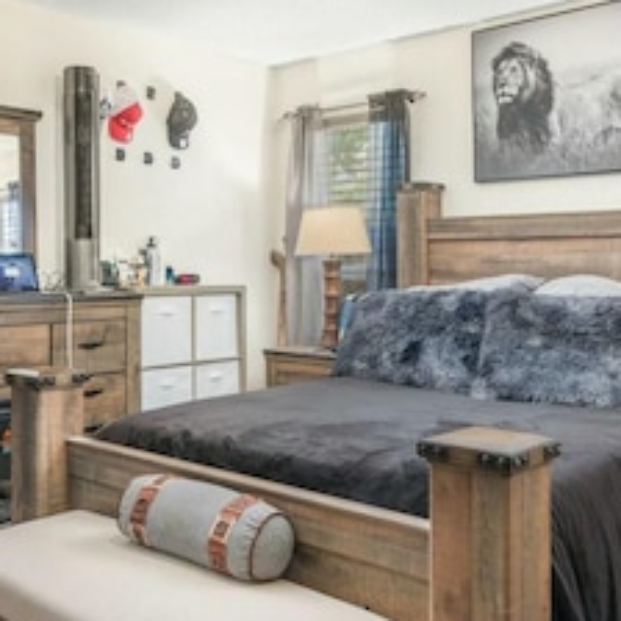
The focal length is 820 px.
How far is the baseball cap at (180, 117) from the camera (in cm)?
466.0
